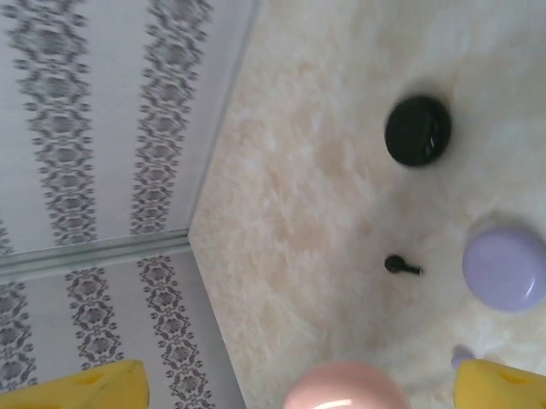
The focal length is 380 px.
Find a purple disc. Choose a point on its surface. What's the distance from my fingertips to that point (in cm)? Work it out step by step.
Where the fingertips would meet: at (301, 378), depth ≈ 9.3 cm
Purple disc: at (507, 264), depth ≈ 20.8 cm
Ahead = object depth - fingertip depth = 20.8 - 9.3 = 11.5 cm
Right of the fingertips ≈ 11.4 cm
Down from the fingertips ≈ -1.9 cm
Total distance = √(ahead² + right² + down²) = √(11.5² + 11.4² + (-1.9)²) = 16.3 cm
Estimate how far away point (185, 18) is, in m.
0.439
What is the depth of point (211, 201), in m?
0.647
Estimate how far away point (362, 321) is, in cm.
35.6
